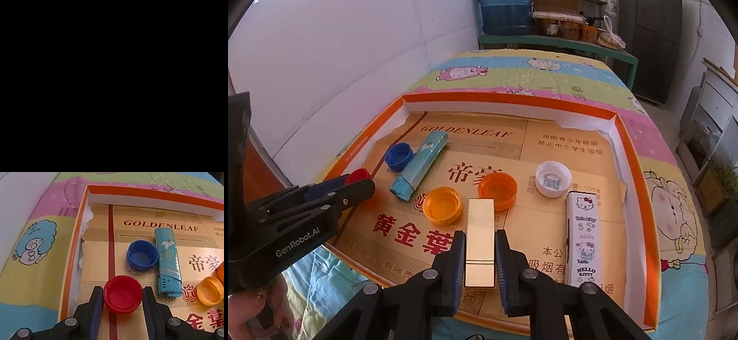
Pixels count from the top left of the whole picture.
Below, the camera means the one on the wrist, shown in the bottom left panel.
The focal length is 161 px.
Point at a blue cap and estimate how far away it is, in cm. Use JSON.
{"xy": [142, 254], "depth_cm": 16.1}
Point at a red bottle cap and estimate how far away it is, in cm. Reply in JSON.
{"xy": [123, 297], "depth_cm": 12.1}
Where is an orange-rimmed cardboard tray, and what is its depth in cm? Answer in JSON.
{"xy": [160, 195], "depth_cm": 23.4}
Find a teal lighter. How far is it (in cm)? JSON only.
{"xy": [167, 261], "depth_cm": 15.7}
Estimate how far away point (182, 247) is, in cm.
19.1
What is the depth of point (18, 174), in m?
0.163
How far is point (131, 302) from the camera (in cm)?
11.9
